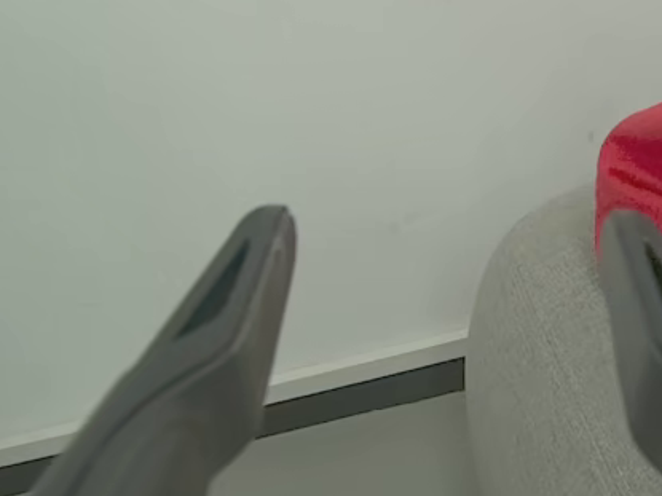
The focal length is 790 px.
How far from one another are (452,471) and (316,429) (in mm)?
161

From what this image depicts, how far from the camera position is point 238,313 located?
91 millimetres

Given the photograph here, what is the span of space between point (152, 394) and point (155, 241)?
679 millimetres

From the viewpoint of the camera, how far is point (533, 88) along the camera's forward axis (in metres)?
0.678

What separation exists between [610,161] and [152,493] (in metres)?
0.321

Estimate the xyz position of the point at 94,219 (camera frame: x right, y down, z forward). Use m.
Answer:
(-0.207, -0.027, 0.734)

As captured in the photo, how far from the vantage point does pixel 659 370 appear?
79 millimetres

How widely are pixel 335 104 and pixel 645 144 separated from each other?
380mm

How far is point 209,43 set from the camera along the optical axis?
65.6cm

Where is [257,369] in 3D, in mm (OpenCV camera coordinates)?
(-8, 14, 93)

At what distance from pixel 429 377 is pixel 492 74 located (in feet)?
1.090

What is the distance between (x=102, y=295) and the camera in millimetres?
775

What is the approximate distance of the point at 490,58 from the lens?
664mm

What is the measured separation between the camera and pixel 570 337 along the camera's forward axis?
368 mm

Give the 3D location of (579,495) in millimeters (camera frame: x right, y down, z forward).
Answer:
(102, 102, 317)

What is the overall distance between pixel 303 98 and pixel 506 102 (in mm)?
180

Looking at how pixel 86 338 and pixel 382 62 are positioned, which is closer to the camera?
pixel 382 62

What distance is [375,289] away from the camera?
77.8 cm

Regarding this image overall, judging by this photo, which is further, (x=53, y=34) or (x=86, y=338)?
(x=86, y=338)

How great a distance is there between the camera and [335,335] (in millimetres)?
804
